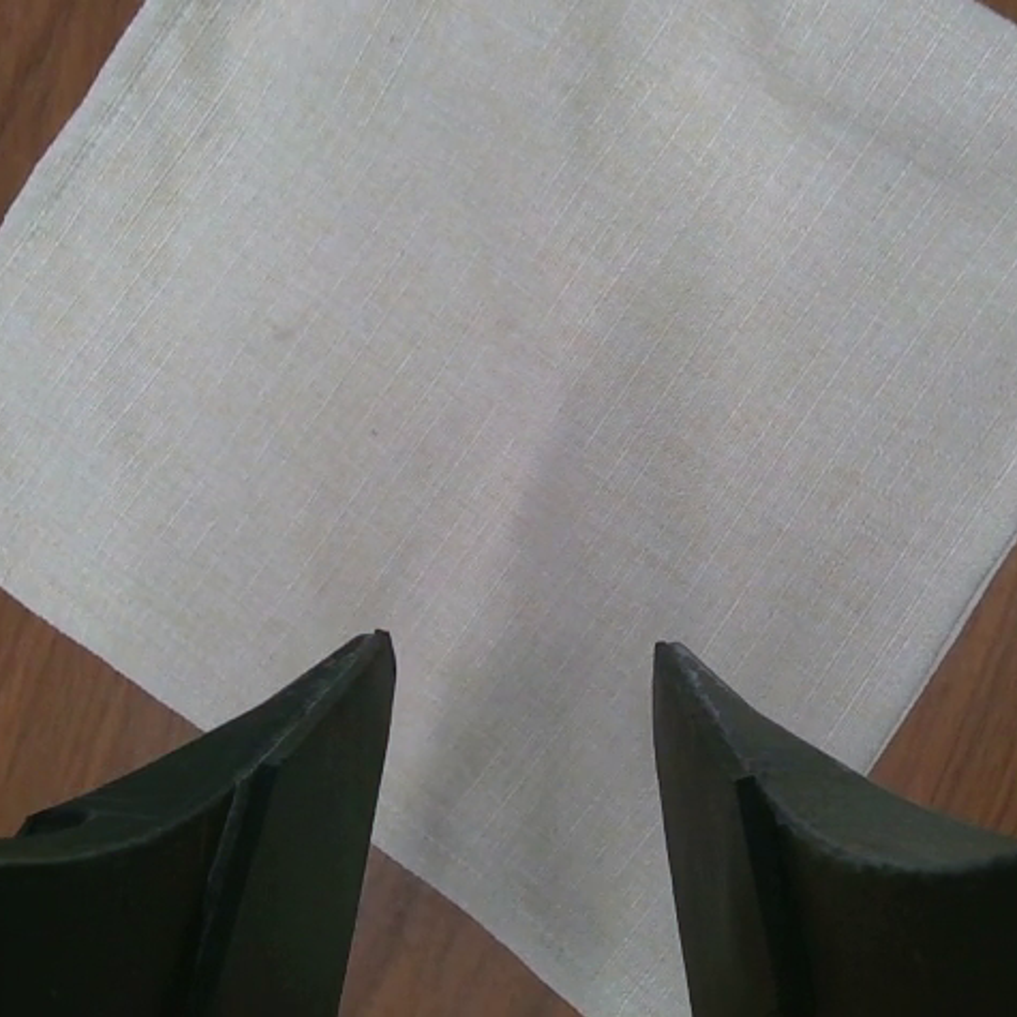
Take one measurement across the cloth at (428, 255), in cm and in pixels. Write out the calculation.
Actual size ~ 26.0 cm
Edges: (121, 43), (961, 624)
Size in the image = sqrt((961 - 121)**2 + (624 - 43)**2) = 1021 px
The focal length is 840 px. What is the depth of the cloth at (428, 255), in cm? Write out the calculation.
Depth = focal length * actual size / size in the image = 840 * 26.0 / 1021 = 21.4 cm
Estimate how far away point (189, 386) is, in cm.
21.3
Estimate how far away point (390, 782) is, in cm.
21.1
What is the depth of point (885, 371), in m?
0.203
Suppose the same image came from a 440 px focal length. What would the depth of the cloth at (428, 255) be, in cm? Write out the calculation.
Depth = focal length * actual size / size in the image = 440 * 26.0 / 1021 = 11.2 cm
